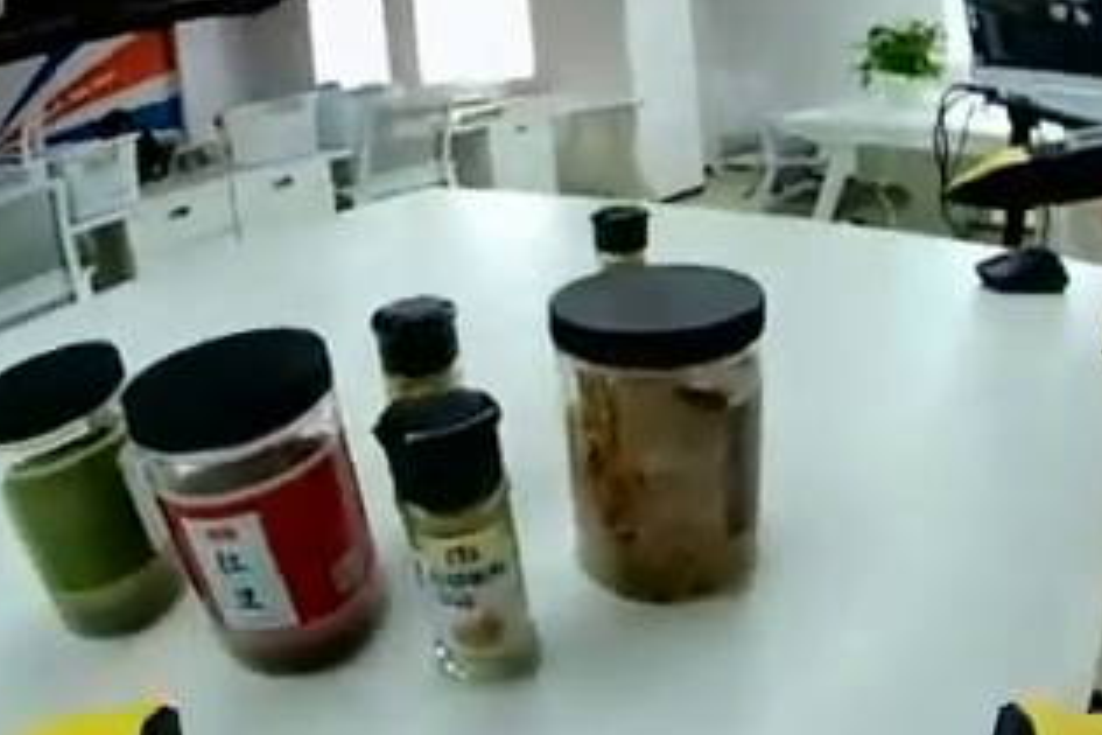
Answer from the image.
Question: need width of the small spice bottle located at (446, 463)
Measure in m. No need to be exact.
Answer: around 0.04 m

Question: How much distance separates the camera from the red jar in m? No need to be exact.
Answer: around 0.23 m

